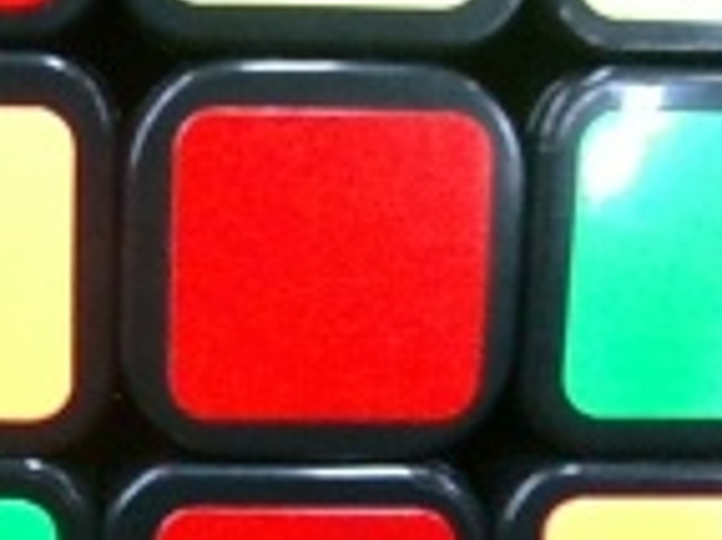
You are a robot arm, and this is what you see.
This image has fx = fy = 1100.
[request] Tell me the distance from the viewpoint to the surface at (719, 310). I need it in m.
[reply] 0.072 m
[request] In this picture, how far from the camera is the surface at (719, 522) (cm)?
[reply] 7.4 cm
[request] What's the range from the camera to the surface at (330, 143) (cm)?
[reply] 6.5 cm
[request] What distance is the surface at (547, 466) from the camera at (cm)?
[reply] 7.2 cm
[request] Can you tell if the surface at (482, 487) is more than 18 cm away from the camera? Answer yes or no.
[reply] no
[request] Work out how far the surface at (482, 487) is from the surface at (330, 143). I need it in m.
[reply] 0.025 m
